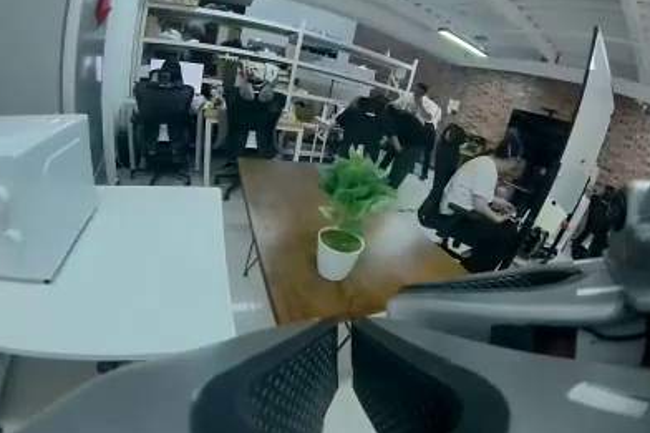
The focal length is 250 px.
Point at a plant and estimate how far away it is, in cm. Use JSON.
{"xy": [354, 186], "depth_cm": 51.4}
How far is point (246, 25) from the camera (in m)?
2.91
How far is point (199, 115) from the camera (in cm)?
239.5
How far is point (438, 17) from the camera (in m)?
3.75
